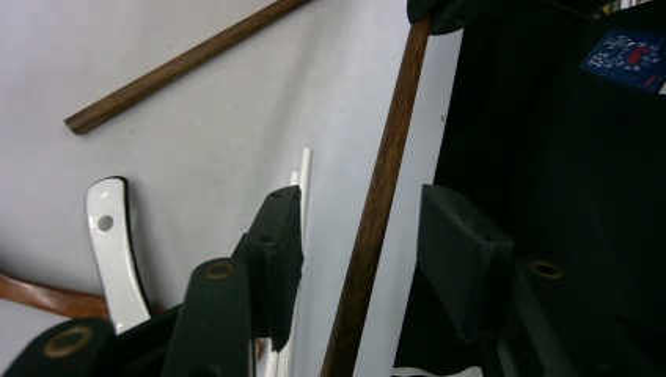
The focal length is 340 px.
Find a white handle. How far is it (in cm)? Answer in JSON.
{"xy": [115, 234], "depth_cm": 13.4}
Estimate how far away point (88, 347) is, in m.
0.05
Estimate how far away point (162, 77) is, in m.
0.15
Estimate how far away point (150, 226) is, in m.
0.15
